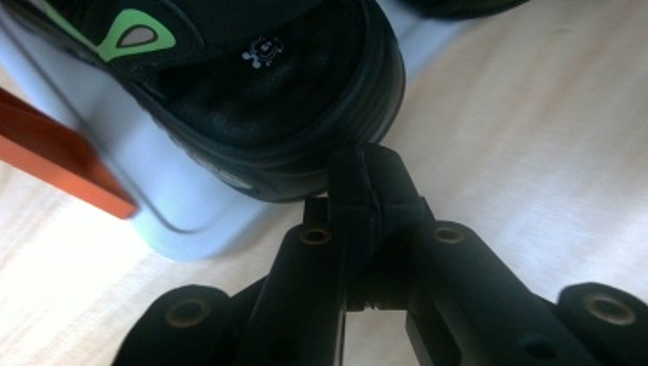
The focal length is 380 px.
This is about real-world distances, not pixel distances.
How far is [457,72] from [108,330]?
0.532 ft

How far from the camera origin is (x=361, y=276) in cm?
8.4

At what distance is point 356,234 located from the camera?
8.1 centimetres

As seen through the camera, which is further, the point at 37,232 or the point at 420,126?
the point at 37,232

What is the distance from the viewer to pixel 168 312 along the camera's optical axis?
6.1 cm

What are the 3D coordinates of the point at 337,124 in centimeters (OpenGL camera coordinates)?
(0.4, 1.5, -10.1)

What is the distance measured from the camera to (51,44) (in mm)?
158

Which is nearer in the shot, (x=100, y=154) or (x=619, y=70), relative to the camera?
(x=619, y=70)

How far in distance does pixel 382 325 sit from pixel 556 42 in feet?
0.380

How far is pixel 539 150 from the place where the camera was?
0.127m

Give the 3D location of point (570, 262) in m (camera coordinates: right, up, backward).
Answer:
(0.082, -0.026, -0.123)

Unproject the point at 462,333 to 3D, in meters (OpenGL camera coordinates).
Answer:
(0.021, -0.023, -0.056)

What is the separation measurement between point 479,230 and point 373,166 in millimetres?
57

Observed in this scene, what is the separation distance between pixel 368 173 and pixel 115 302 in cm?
11.6

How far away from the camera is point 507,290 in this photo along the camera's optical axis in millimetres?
60

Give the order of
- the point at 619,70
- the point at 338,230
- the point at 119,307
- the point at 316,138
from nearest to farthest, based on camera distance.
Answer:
1. the point at 338,230
2. the point at 316,138
3. the point at 619,70
4. the point at 119,307

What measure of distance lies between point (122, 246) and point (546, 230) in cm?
15.5

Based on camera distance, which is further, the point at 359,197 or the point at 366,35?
the point at 366,35

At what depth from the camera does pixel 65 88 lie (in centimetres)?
15.5

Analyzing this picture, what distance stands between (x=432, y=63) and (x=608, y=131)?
63 mm

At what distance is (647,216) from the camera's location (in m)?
0.120

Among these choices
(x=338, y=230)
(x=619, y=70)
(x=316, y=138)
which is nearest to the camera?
(x=338, y=230)

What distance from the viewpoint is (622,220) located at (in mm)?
121
